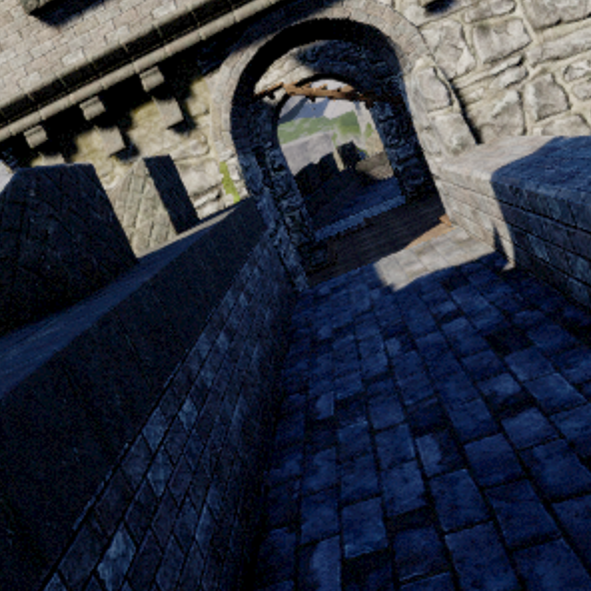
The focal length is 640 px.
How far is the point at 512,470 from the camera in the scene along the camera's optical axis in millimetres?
3586

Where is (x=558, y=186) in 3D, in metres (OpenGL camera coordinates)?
(1.87, 0.78, -4.78)

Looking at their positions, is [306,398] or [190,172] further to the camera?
[190,172]

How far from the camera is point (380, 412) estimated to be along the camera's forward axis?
490 centimetres

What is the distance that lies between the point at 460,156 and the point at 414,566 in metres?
6.96

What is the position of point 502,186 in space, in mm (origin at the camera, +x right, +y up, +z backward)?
(1891, 1008, -6120)

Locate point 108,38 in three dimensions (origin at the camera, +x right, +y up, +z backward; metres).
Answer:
(-2.68, 3.65, -8.87)

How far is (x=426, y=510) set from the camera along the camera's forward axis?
11.7ft

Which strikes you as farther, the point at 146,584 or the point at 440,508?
the point at 440,508

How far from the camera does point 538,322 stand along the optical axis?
5338 mm

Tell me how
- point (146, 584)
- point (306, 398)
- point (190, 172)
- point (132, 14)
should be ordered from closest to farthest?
point (146, 584) < point (306, 398) < point (132, 14) < point (190, 172)

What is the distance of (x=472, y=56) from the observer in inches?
363

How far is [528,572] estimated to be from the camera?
2.85 metres

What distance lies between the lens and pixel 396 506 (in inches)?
145

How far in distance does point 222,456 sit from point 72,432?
167 cm

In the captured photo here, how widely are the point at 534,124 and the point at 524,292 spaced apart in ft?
14.0

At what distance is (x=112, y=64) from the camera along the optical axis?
29.6 ft

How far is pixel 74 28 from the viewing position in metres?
8.85

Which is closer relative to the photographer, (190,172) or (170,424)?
(170,424)

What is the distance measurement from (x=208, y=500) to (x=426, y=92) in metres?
7.39

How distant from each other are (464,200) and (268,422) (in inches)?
175

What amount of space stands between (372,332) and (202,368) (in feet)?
9.64

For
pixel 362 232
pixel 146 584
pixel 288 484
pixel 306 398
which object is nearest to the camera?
pixel 146 584
